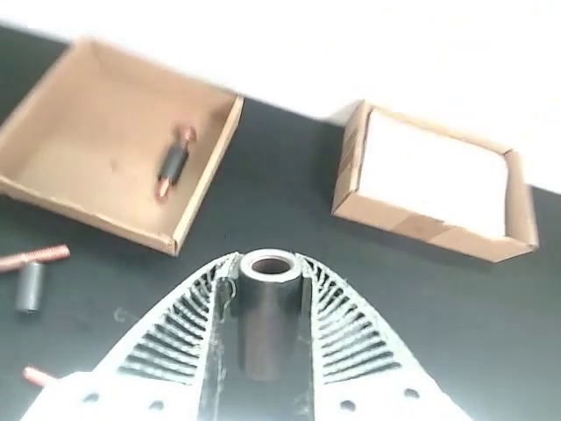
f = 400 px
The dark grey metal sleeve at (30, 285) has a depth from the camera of 0.31 meters.
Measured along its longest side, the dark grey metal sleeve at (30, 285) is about 0.04 meters.
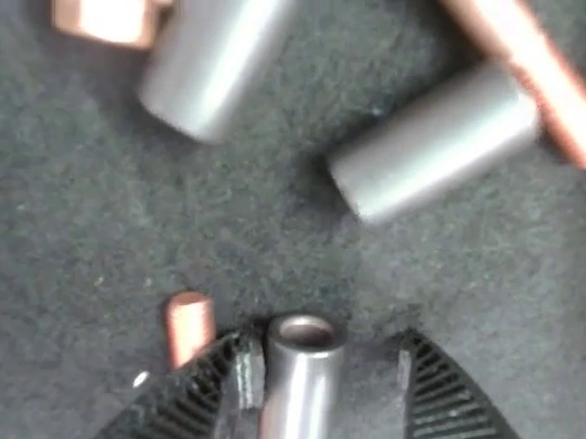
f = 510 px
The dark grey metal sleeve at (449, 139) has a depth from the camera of 0.10 meters.
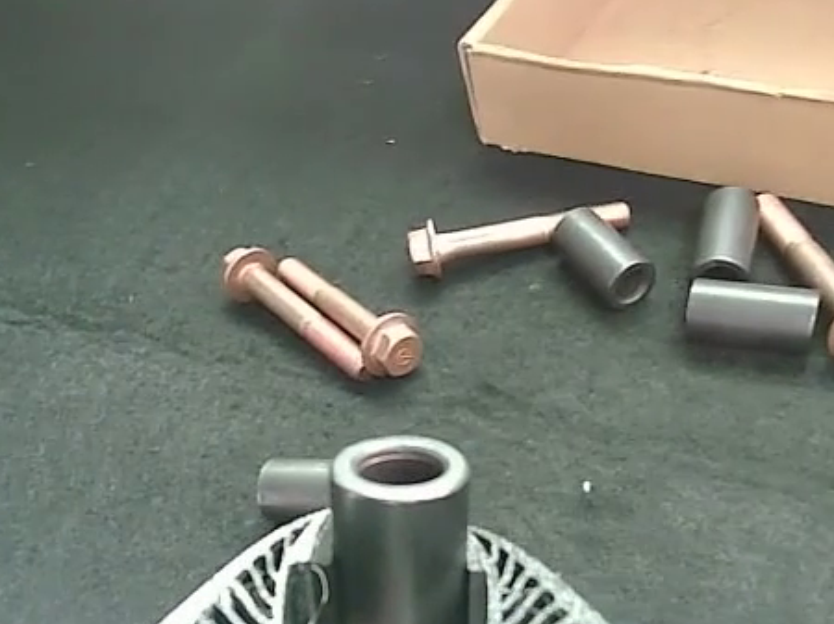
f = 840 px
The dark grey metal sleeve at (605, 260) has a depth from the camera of 0.28 meters.
